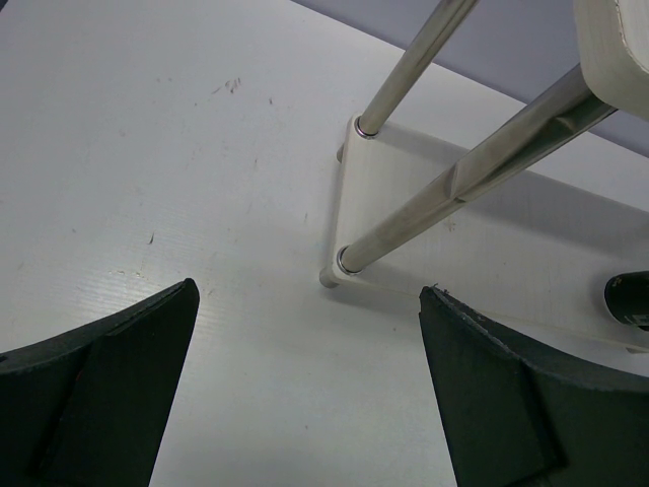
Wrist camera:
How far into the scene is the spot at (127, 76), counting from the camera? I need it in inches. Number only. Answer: 17.2
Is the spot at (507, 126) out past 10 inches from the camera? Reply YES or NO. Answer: NO
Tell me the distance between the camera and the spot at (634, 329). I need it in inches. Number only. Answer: 18.9
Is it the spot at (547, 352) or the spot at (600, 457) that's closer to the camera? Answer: spot at (600, 457)
